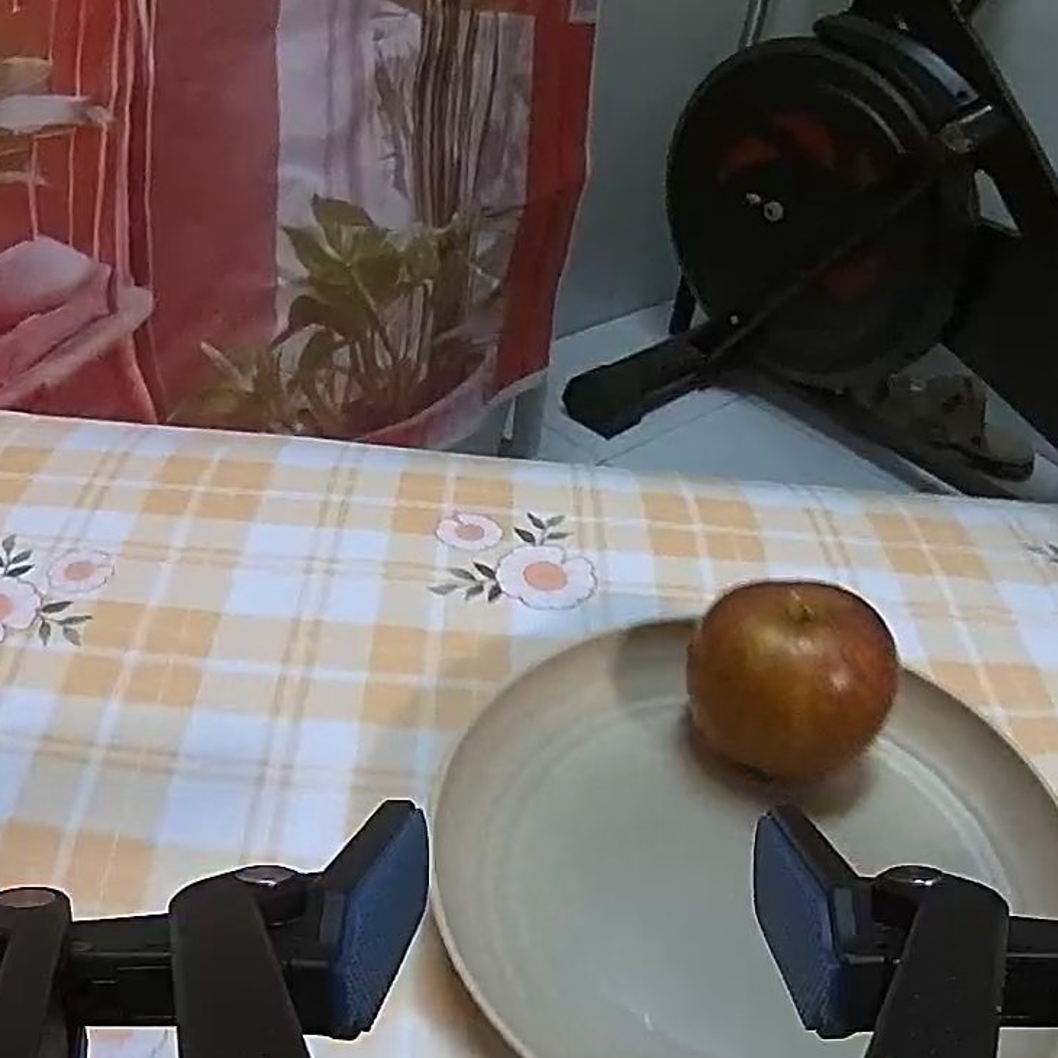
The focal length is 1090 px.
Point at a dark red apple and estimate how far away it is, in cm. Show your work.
Position in the image: (789, 665)
Opposite edges: (687, 681), (897, 681)
Size in the image = 897 - 687 = 210 px
Real size: about 6.6 cm
Depth = focal length * real size / size in the image = 1090 * 6.6 / 210 = 34.3 cm
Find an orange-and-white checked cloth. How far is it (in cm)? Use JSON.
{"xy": [112, 665], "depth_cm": 35.1}
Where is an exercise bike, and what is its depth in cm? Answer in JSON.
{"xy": [836, 247], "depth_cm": 132.9}
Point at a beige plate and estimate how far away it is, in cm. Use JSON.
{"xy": [587, 842], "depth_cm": 31.5}
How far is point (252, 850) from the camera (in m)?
0.303
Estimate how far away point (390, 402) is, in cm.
92.9
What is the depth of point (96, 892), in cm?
28.0
